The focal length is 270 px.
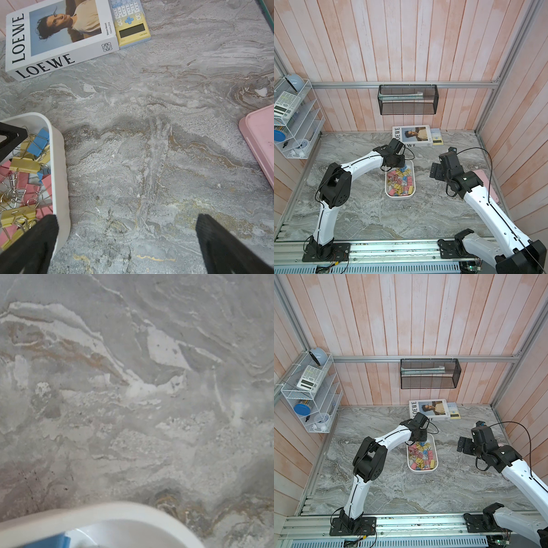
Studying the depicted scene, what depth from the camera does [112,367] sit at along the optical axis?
0.566ft

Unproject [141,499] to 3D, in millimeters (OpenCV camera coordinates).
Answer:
(3, 51, 172)

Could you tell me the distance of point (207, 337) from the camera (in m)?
0.218

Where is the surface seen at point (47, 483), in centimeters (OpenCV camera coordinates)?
(-4.7, 3.7, 13.9)

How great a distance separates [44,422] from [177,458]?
91mm

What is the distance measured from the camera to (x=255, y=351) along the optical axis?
242 mm

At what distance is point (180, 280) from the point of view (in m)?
0.210

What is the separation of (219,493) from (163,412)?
6.6 cm

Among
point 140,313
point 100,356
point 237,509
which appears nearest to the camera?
point 100,356

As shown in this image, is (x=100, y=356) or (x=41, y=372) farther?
(x=100, y=356)

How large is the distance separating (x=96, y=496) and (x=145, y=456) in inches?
1.56

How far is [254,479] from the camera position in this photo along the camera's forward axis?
227 mm

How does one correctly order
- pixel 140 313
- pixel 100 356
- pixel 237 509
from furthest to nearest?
pixel 237 509
pixel 140 313
pixel 100 356

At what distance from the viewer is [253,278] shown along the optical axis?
9.80 inches

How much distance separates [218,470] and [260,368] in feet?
0.254

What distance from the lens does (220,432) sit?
0.214 meters

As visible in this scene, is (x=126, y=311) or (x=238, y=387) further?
(x=238, y=387)

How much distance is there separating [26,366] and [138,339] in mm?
74

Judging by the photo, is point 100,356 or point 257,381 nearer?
point 100,356

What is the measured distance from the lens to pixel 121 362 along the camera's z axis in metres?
0.177

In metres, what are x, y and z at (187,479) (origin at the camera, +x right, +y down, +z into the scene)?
(0.030, 0.042, 0.194)

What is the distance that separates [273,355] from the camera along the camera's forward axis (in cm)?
25.2

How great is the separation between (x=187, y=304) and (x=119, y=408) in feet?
0.271
